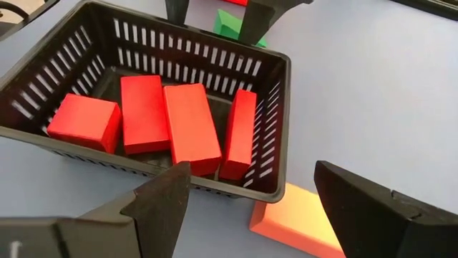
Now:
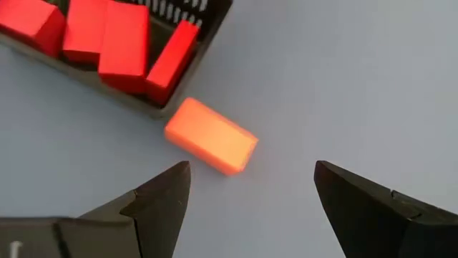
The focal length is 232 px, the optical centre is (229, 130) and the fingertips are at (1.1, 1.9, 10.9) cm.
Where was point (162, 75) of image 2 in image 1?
[243, 153]
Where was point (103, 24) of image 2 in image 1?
[162, 110]
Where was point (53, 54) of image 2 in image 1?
[112, 151]
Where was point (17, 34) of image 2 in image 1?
[79, 141]
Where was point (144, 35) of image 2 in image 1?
[210, 113]
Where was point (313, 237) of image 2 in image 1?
out of view
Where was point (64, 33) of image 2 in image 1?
[123, 128]
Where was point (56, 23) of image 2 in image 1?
[115, 120]
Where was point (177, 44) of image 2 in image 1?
[243, 115]
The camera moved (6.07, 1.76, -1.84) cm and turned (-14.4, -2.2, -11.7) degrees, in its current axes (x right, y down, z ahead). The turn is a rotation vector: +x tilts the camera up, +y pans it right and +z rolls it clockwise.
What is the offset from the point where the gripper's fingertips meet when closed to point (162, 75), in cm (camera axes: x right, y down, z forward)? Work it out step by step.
In image 1: (243, 153)
Lens distortion: small
Corrected for the turn = (243, 153) rotated by (14.4, 2.2, 11.7) degrees = (253, 98)
Shift in x = 253 − 162 = 91 px
Pixels from centre = 253 − 229 = 24 px
Depth = (focal length × move right − pixels from centre × move ahead) ÷ shift = (232 × 6.07 − 24 × (-1.84)) ÷ 91 = (1408.24 − (-44.16)) ÷ 91 = 1452.4 ÷ 91 = 16.0 cm
Right of the camera = (x − centre x) × depth ÷ focal length = (162 − 229) × 16.0 ÷ 232 = -4.6 cm
Down from the camera = (y − centre y) × depth ÷ focal length = (75 − 130) × 16.0 ÷ 232 = -3.8 cm
Offset = (right, down, depth) − fingertips = (-4.6, -3.8, 16.0) − (1.1, 1.9, 10.9) = (-5.7, -5.7, 5.1) cm
Would closing now pinch that exact spot? no
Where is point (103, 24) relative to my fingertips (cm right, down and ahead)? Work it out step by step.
In image 1: (162, 110)
Lens distortion: small
Corrected for the turn = (162, 110) rotated by (14.4, 2.2, 11.7) degrees = (180, 36)
Shift in x = 180 − 103 = 77 px
Pixels from centre = 180 − 229 = -49 px
Depth = (focal length × move right − pixels from centre × move ahead) ÷ shift = (232 × 6.07 − (-49) × (-1.84)) ÷ 77 = (1408.24 − 90.16) ÷ 77 = 1318.08 ÷ 77 = 17.1 cm
Right of the camera = (x − centre x) × depth ÷ focal length = (103 − 229) × 17.1 ÷ 232 = -9.3 cm
Down from the camera = (y − centre y) × depth ÷ focal length = (24 − 130) × 17.1 ÷ 232 = -7.8 cm
Offset = (right, down, depth) − fingertips = (-9.3, -7.8, 17.1) − (1.1, 1.9, 10.9) = (-10.4, -9.7, 6.2) cm
Would closing now pinch that exact spot? no
